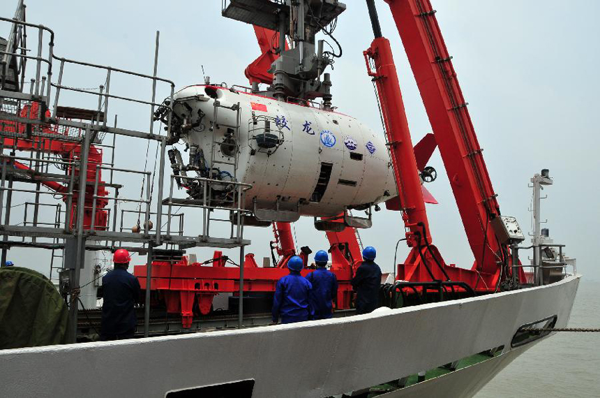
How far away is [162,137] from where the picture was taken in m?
7.23

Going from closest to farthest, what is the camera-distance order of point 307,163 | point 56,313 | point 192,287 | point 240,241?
1. point 56,313
2. point 240,241
3. point 192,287
4. point 307,163

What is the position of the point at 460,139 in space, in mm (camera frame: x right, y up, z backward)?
(3901, 1436, -12000)

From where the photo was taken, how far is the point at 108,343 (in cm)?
329

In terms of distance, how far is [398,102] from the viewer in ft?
40.4

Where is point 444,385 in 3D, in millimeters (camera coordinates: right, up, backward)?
(2158, -2772, -7344)

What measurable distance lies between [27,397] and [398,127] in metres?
10.6

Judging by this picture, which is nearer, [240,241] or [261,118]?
[240,241]

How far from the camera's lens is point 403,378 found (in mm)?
6105

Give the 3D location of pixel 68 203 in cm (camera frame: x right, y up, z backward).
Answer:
(-290, -6, -618)

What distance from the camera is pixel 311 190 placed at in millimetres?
11562

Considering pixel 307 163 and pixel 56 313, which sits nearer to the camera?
pixel 56 313

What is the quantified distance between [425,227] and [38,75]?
28.0 ft

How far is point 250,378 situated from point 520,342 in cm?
693

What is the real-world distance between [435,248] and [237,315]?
4747 millimetres

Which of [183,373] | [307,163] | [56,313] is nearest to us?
[183,373]

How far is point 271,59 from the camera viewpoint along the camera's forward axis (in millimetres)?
16516

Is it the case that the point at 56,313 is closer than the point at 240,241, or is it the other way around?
the point at 56,313

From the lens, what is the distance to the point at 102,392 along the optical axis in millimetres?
3287

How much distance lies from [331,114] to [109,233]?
23.2ft

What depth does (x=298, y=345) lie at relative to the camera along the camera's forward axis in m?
4.48

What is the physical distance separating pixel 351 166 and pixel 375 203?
5.97 feet

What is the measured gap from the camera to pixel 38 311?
442 centimetres
